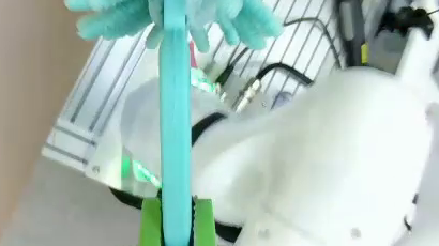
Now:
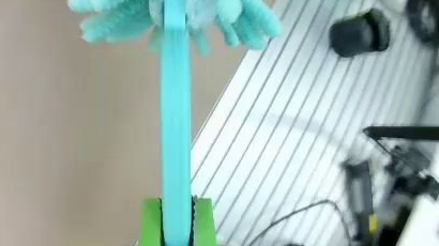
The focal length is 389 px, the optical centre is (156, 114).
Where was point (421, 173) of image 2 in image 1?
[412, 5]
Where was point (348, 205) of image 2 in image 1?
[337, 31]
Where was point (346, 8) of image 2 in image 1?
out of view
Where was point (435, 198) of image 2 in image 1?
[428, 34]
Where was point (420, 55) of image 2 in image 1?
out of view
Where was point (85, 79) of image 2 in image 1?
out of view
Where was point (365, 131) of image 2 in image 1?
out of view
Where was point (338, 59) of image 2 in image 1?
out of view
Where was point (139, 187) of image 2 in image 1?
out of view
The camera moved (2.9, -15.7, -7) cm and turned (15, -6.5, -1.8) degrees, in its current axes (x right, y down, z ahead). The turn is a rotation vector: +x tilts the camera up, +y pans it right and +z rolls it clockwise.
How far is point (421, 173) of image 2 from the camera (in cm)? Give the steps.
Same point in image 1: (412, 5)
Lens distortion: too large to triangulate
Depth by eye ≈ 66.0 cm
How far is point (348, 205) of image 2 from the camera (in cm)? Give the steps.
Same point in image 1: (337, 31)
Lens distortion: too large to triangulate
Depth by eye ≈ 71.9 cm
